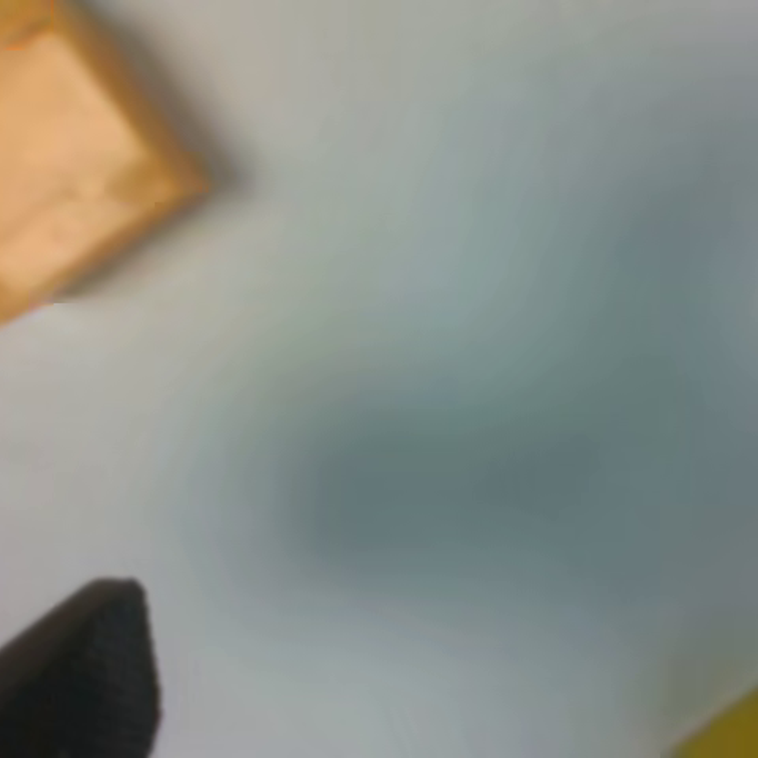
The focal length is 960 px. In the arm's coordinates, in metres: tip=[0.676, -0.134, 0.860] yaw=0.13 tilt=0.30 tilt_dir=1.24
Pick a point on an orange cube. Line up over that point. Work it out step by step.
Orange cube: at (67, 165)
Spot straight below the gripper: (401, 462)
Offset right in the picture ≈ -0.060 m
Offset up in the picture ≈ 0.059 m
Picture right, in the arm's axes = (cos(yaw), sin(yaw)) = (cos(0.13), sin(0.13)) = (0.992, 0.130)
Picture up, in the arm's axes = (-sin(yaw), cos(yaw)) = (-0.130, 0.992)
Move = offset right × picture right + offset up × picture up = -0.060 × (0.992, 0.130) + 0.059 × (-0.130, 0.992) = (-0.067, 0.051) m
Target = tip + move = (0.676, -0.134) + (-0.067, 0.051) = (0.609, -0.083) m
Distance to move = √((-0.067)² + 0.051²) = 0.084 m
Lined up to begin with (within 0.02 m)? 0.084 ≥ 0.02, so no
